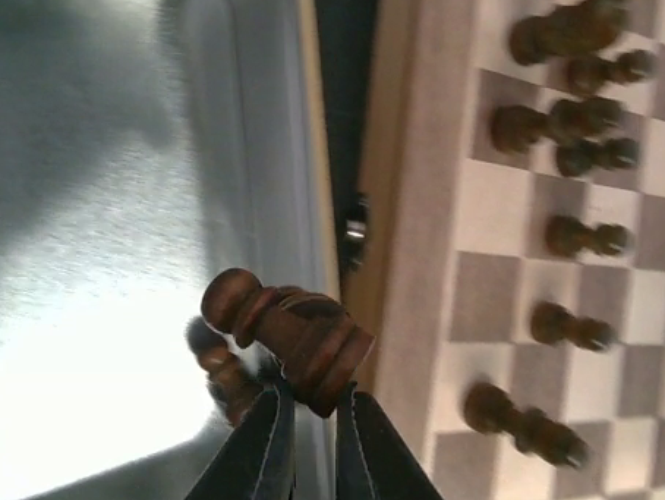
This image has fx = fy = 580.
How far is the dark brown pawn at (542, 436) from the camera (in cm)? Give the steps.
Physical size ≈ 4.1 cm
Endpoints: (466, 398), (587, 459)
Size in pixels = √((587 − 466)² + (459 − 398)²) = 136 px
Depth = focal length × physical size / size in pixels = 580 × 4.1 / 136 = 17.5 cm
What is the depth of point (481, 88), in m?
0.191
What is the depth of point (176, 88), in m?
0.168
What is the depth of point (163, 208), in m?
0.168
